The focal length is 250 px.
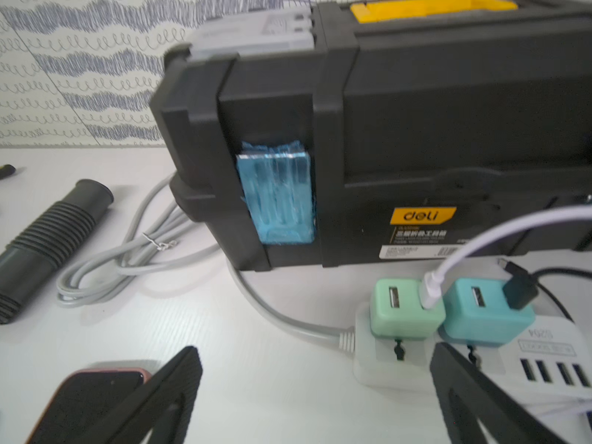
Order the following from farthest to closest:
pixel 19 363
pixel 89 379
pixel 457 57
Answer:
pixel 19 363 → pixel 89 379 → pixel 457 57

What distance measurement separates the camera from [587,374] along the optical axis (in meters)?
0.147

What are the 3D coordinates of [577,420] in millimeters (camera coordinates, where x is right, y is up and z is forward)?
(195, -128, 160)

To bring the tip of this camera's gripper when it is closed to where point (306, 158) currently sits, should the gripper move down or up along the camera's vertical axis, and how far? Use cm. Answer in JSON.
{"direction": "up", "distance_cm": 8.5}

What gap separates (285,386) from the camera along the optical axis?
20.1cm

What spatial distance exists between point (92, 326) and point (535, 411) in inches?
14.83

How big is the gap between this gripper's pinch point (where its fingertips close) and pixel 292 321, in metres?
0.141

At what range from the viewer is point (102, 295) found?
26.7 centimetres

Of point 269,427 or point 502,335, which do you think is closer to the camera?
point 502,335

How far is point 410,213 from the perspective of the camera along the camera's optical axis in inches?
7.45

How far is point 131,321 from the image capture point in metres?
0.255

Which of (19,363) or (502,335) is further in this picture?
(19,363)

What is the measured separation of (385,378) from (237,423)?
4.47 inches

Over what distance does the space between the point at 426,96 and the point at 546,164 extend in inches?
4.21

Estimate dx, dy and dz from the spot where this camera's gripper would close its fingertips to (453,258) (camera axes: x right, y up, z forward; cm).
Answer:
(6.6, 3.3, 1.6)

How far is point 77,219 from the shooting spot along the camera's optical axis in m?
0.316

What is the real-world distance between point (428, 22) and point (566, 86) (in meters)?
0.089

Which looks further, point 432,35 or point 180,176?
point 180,176

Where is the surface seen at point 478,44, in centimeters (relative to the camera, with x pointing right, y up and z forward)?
(10.4, 9.4, 13.2)

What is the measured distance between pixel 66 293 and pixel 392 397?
302 mm

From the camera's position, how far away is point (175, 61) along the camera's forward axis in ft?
0.596

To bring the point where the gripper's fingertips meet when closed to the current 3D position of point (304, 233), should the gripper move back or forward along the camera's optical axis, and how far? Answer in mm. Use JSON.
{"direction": "forward", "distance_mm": 92}

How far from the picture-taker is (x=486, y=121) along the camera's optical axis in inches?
5.54

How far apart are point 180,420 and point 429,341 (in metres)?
0.158

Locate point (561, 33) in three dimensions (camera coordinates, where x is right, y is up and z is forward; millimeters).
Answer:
(151, 100, 128)

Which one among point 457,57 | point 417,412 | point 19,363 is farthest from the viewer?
point 19,363

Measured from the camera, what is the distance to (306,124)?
147 mm
